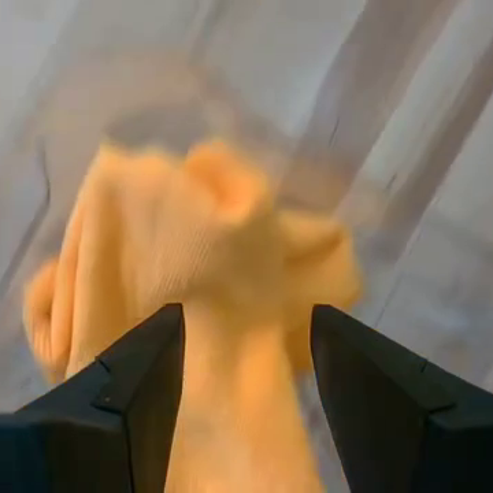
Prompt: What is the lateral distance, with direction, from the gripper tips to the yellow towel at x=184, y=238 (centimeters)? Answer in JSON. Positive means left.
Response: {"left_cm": 2.1}

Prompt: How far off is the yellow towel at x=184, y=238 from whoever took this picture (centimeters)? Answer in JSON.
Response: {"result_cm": 16.9}

